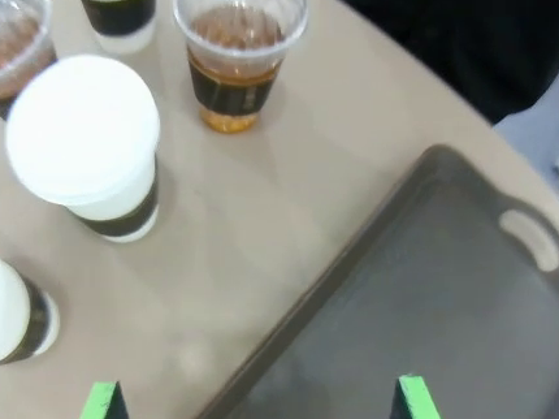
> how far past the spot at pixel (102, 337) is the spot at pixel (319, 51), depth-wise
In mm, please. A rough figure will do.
118
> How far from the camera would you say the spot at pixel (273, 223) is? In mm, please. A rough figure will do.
415
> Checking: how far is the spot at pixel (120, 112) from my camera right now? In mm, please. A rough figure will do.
246
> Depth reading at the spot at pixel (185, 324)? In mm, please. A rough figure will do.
377
